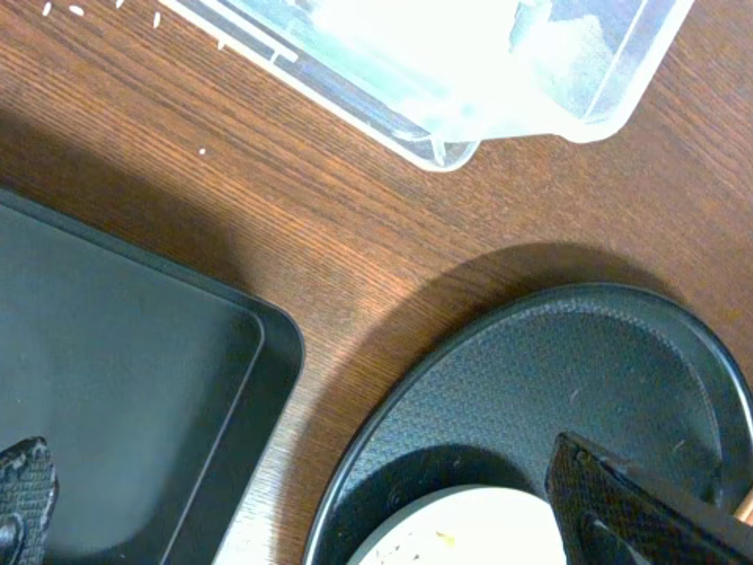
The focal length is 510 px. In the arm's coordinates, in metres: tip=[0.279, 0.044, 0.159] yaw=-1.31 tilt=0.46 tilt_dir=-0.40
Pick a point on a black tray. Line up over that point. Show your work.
Black tray: pixel (592, 361)
Going straight down, the gripper lands at: (206, 316)
Gap right in the picture ≈ 0.251 m
Gap up in the picture ≈ -0.040 m
Picture right, in the arm's axes = (cos(yaw), sin(yaw)) = (cos(-1.31), sin(-1.31)) = (0.258, -0.966)
Picture up, in the arm's axes = (-sin(yaw), cos(yaw)) = (0.966, 0.258)
Move = gap right × picture right + gap up × picture up = 0.251 × (0.258, -0.966) + (-0.040) × (0.966, 0.258) = (0.026, -0.253) m
Goal = tip + move = (0.279, 0.044) + (0.026, -0.253) = (0.305, -0.209) m
Distance to move = √(0.026² + (-0.253)²) = 0.254 m
Lined up before the move (within 0.02 m)? 0.254 ≥ 0.02, so no
